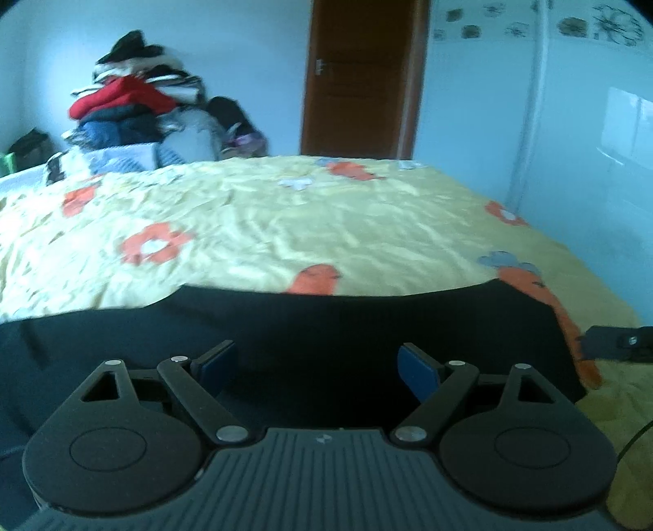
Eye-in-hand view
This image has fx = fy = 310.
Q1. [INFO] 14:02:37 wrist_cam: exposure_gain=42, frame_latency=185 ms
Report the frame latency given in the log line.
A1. 185 ms

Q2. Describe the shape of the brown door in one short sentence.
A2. The door is a tall, upright rectangle.

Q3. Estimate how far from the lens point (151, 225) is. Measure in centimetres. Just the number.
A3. 36.4

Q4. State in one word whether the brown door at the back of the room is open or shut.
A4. Shut

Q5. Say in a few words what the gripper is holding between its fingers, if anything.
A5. Nothing

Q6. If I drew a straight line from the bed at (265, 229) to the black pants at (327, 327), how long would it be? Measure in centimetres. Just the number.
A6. 19.7

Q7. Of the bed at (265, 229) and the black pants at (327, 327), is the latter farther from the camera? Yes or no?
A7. no

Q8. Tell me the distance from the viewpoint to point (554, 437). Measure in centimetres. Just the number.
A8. 4.9

